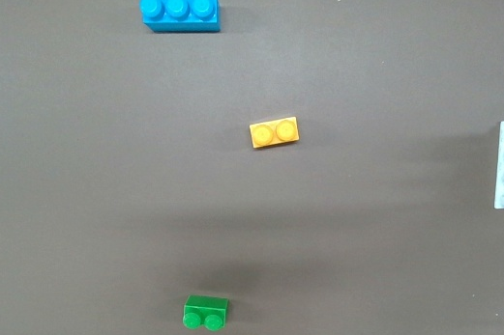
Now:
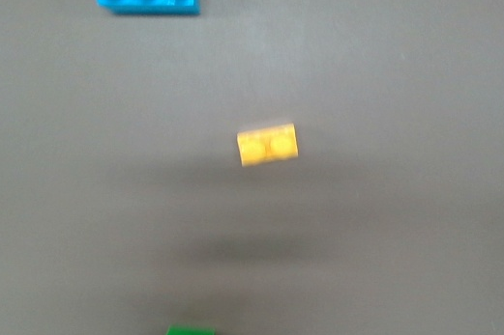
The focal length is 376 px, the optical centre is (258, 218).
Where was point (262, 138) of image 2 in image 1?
[270, 124]
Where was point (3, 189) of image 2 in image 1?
[54, 172]
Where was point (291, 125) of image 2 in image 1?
[293, 117]
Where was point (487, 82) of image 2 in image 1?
[452, 83]
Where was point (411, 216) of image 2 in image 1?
[396, 196]
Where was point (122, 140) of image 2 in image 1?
[155, 131]
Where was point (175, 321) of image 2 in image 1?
[194, 290]
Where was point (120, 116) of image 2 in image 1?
[154, 111]
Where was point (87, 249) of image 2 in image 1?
[121, 224]
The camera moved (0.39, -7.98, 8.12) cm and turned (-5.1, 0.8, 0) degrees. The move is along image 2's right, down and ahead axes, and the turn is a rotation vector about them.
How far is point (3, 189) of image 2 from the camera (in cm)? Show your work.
In image 1: (54, 172)
Lens distortion: small
Corrected for the turn = (54, 172) rotated by (5.1, -0.8, 0) degrees = (44, 137)
Parallax in y = 137 - 189 = -52 px
Pixels from centre = 137 - 218 = -81 px
Depth = (focal length · move down - pixels from centre · move ahead) / parallax = (376 · (-7.98) - (-81) · 8.12) / (-52) = (-3000.48 - (-657.72)) / (-52) = -2342.76 / (-52) = 45.1 cm
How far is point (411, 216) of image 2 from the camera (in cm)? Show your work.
In image 1: (396, 196)
Lens distortion: small
Corrected for the turn = (396, 196) rotated by (5.1, -0.8, 0) degrees = (391, 162)
Parallax in y = 162 - 216 = -54 px
Pixels from centre = 162 - 218 = -56 px
Depth = (focal length · move down - pixels from centre · move ahead) / parallax = (376 · (-7.98) - (-56) · 8.12) / (-54) = (-3000.48 - (-454.72)) / (-54) = -2545.76 / (-54) = 47.1 cm
